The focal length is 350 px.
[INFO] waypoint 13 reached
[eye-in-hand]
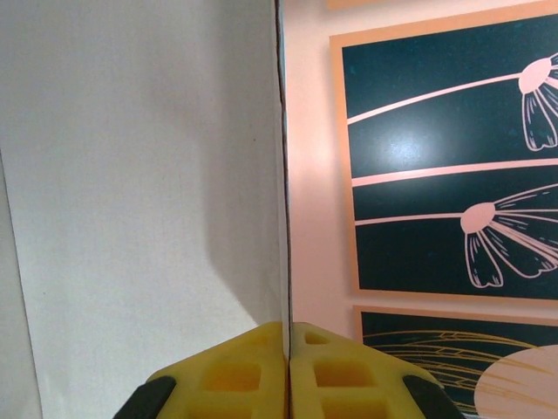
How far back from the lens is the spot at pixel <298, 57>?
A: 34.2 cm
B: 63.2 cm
A
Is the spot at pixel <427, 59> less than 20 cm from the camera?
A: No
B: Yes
A
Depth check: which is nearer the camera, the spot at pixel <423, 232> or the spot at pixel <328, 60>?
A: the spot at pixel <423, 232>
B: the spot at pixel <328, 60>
B
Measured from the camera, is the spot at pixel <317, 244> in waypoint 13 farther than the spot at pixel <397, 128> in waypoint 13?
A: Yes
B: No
A
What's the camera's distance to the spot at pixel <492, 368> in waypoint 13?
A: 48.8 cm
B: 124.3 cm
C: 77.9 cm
A
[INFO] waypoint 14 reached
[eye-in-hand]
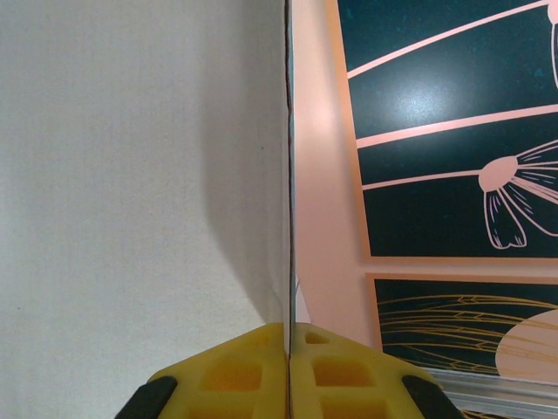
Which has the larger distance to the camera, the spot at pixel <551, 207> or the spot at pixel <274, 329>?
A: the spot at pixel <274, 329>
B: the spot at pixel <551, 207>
B
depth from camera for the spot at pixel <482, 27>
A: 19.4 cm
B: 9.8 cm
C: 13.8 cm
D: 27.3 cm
D
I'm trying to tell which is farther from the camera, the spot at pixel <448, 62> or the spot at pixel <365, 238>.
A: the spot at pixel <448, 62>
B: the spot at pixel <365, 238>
B
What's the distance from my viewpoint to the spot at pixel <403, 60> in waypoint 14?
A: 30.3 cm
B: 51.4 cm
A
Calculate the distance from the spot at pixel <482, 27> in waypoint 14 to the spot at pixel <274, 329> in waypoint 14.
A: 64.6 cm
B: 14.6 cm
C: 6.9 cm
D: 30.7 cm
D
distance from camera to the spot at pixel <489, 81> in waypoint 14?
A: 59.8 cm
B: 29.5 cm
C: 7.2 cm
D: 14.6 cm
B
